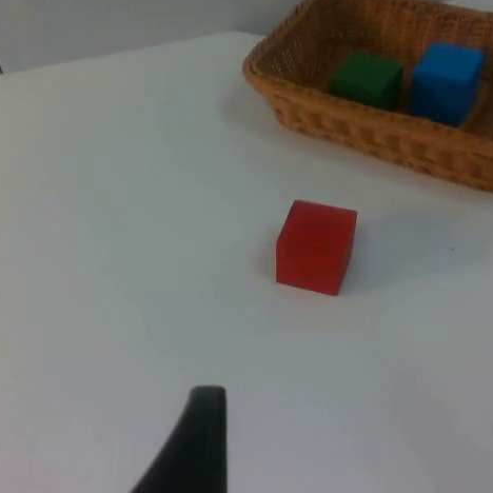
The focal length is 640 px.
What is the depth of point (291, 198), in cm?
57.3
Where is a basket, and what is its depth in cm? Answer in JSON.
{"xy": [380, 134], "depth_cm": 56.2}
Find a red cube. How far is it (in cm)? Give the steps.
Location: (316, 245)
Opposite edges: (303, 289), (324, 204)
Span in the image = √((324 - 303)² + (289 - 204)²) = 88 px
True span ≈ 6.7 cm
Distance = focal length · true span / span in the image = 640 · 6.7 / 88 = 48.7 cm
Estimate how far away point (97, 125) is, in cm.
66.4
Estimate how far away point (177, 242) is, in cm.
54.7
